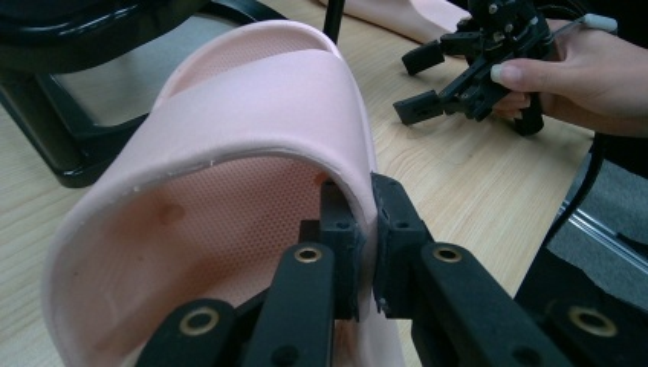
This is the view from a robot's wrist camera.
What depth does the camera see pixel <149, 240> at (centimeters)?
Maybe 13.1 centimeters.
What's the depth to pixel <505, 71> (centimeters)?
Looks like 25.6 centimeters.
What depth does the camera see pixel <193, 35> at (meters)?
It's 0.348 meters away.
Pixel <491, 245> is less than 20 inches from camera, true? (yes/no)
yes
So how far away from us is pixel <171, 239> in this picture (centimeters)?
Approximately 14.4 centimeters.
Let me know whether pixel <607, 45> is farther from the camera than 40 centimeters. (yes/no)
no
